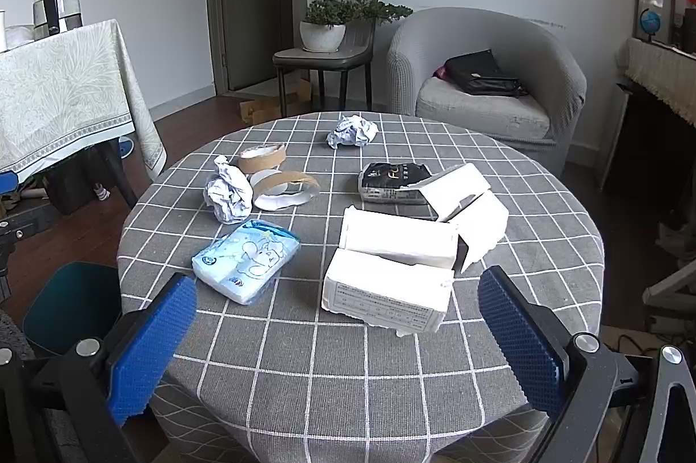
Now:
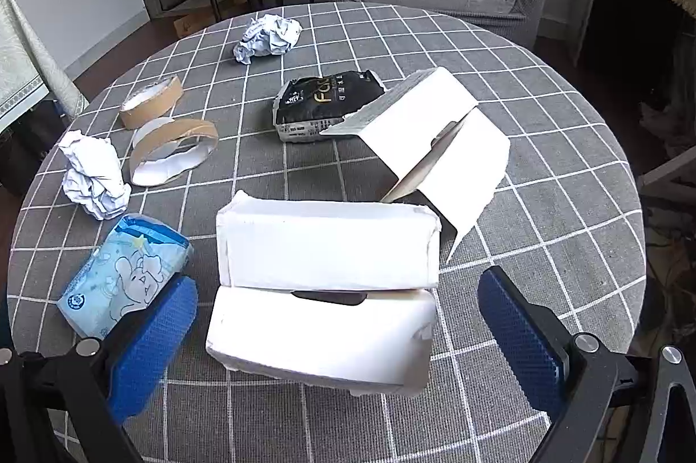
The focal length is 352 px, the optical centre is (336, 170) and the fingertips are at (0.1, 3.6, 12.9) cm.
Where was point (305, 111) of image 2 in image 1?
[381, 182]
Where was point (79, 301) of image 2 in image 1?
[211, 260]
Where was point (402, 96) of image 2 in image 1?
[445, 175]
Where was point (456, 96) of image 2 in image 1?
[477, 181]
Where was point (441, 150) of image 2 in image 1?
[464, 207]
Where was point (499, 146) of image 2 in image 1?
[503, 214]
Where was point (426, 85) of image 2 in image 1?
[460, 171]
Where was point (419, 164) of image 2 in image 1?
[451, 215]
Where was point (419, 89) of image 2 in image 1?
[455, 173]
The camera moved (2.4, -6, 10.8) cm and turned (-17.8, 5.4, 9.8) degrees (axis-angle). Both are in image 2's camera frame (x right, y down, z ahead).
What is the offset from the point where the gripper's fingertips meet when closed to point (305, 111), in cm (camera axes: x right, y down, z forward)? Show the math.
In image 1: (381, 182)
Lens distortion: small
With the camera's turn undone = (381, 182) rotated by (17.8, -5.4, -9.8) degrees = (340, 66)
Shift in y = 66 - 111 = -45 px
Pixels from centre = 66 - 170 = -104 px
Depth = (focal length * move down - pixels from centre * move ahead) / shift = (352 * (-6) - (-104) * 10.8) / (-45) = (-2112 - (-1123.2)) / (-45) = -988.8 / (-45) = 22.0 cm
Right of the camera = (x - centre x) * depth / focal length = (305 - 336) * 22.0 / 352 = -1.9 cm
Down from the camera = (y - centre y) * depth / focal length = (111 - 170) * 22.0 / 352 = -3.7 cm
From the fingertips = (right, down, depth) - fingertips = (-1.9, -3.7, 22.0) - (0.1, 3.6, 12.9) = (-2.0, -7.3, 9.1) cm
Between the fingers? no
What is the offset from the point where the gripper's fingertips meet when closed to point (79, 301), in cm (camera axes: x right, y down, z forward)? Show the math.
In image 1: (211, 260)
Lens distortion: too large to triangulate
Depth by eye: about 13.5 cm
Right of the camera: about -13.2 cm
Down from the camera: about 6.7 cm
From the fingertips = (right, down, depth) - fingertips = (-13.2, 6.7, 13.5) - (0.1, 3.6, 12.9) = (-13.3, 3.1, 0.6) cm
Between the fingers? no
